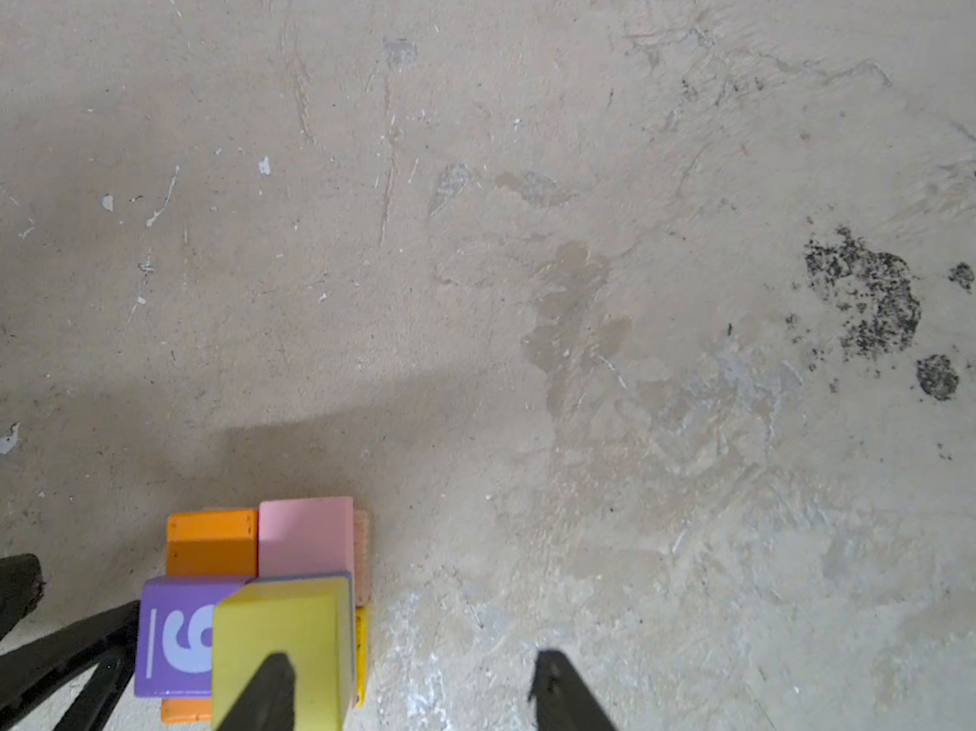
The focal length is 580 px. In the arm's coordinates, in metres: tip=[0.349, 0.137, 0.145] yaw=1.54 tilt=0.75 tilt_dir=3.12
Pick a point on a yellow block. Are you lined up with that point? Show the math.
Yellow block: pixel (291, 616)
Where the gripper would land if lowered straight down: (410, 602)
Gap right in the picture ≈ -0.028 m
Gap up in the picture ≈ 0.005 m (measured in the arm's xy plane; from this camera angle, the point appears below the landing spot)
Picture right, in the arm's axes = (cos(yaw), sin(yaw)) = (cos(1.54), sin(1.54)) = (0.031, 1.000)
Picture up, in the arm's axes = (-sin(yaw), cos(yaw)) = (-1.000, 0.031)
Move = gap right · picture right + gap up · picture up = -0.028 · (0.031, 1.000) + 0.005 · (-1.000, 0.031) = (-0.006, -0.028) m
Goal = tip + move = (0.349, 0.137) + (-0.006, -0.028) = (0.343, 0.109) m
Length of the move = √((-0.006)² + (-0.028)²) = 0.029 m
Lined up (within 0.02 m)? 0.029 ≥ 0.02, so no
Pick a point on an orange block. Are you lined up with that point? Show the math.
Orange block: pixel (211, 538)
Where the gripper would land if lowered straight down: (410, 602)
Gap right in the picture ≈ -0.064 m
Gap up in the picture ≈ 0.022 m
Picture right, in the arm's axes = (cos(yaw), sin(yaw)) = (cos(1.54), sin(1.54)) = (0.031, 1.000)
Picture up, in the arm's axes = (-sin(yaw), cos(yaw)) = (-1.000, 0.031)
Move = gap right · picture right + gap up · picture up = -0.064 · (0.031, 1.000) + 0.022 · (-1.000, 0.031) = (-0.024, -0.063) m
Goal = tip + move = (0.349, 0.137) + (-0.024, -0.063) = (0.325, 0.074) m
Length of the move = √((-0.024)² + (-0.063)²) = 0.067 m
Lined up (within 0.02 m)? 0.067 ≥ 0.02, so no
